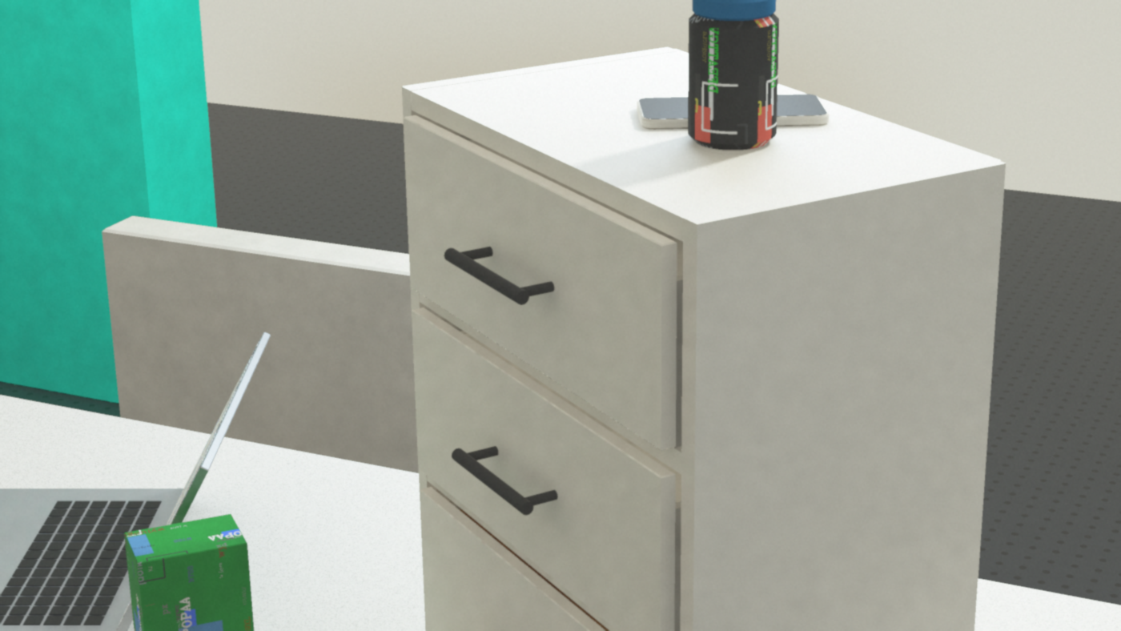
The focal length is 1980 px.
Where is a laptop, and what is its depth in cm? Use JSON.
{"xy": [86, 541], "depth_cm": 200.6}
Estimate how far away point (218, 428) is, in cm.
182.6
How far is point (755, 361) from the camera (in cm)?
134.8
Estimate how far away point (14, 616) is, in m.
1.860
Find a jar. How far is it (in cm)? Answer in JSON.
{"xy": [733, 74], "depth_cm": 142.8}
